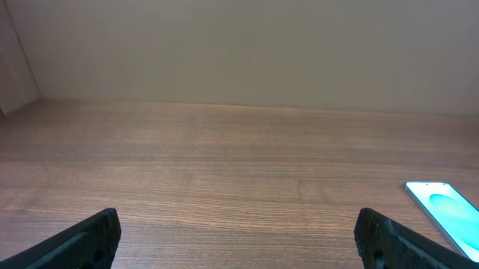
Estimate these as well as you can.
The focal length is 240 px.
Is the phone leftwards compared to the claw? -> No.
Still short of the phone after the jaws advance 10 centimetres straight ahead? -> Yes.
